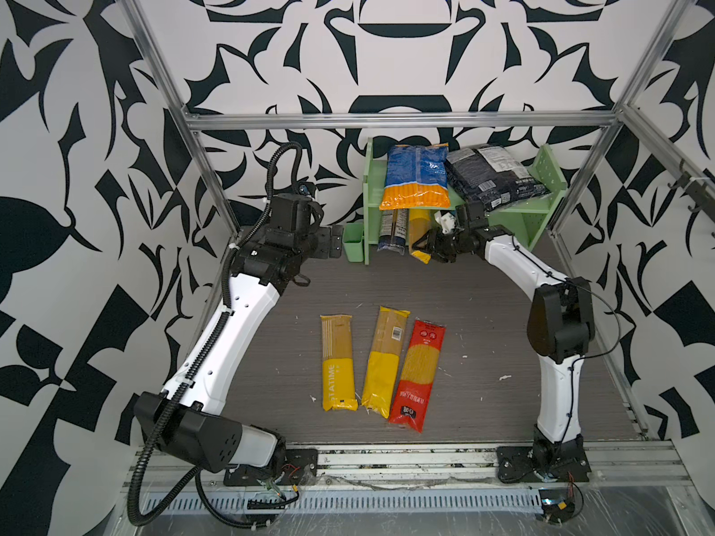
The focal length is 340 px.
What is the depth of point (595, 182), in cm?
106.3
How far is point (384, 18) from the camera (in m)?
0.78
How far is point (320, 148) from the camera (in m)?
1.04
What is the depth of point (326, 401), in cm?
82.5
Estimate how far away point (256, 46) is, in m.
0.82
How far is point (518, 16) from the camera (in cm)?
77.8
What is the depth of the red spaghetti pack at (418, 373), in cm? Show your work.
Opposite edges: (405, 425), (431, 321)
True size: about 28.2 cm
Size in the image = sqrt((431 - 405)^2 + (425 - 321)^2) = 107 px
Distance = focal length * true size / size in the image = 340 * 28.2 / 107 = 89.6 cm
